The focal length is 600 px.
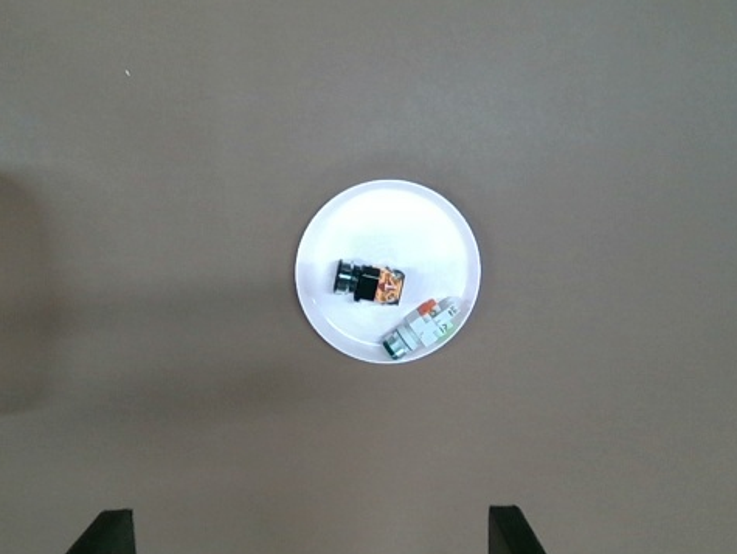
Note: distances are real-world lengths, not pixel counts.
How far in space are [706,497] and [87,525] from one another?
687 millimetres

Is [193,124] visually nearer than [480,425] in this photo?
Yes

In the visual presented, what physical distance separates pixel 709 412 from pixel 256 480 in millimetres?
495

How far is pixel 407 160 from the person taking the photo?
604 millimetres

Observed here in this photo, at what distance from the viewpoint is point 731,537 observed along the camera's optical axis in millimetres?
667

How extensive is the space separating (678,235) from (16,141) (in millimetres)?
676

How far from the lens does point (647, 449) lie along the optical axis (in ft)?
2.134

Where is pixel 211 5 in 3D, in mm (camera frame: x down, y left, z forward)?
(-261, 151, 580)

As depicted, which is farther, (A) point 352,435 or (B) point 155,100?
(A) point 352,435

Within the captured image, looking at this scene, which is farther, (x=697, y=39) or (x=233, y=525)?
(x=233, y=525)

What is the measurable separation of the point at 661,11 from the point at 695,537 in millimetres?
559

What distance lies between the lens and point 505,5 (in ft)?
1.929

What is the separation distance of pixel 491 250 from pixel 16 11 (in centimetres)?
52.1

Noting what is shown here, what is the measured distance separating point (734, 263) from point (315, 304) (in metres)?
0.434

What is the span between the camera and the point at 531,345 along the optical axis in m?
0.632

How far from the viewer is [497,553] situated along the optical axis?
0.140 metres

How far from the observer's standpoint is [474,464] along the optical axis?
647 millimetres

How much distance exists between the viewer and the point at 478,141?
604mm

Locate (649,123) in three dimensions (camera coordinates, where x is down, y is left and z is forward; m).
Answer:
(-0.152, -0.278, 0.606)

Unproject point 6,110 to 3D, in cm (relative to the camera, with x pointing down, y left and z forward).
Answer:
(-16.5, 35.9, 58.7)

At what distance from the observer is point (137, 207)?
1.978 feet
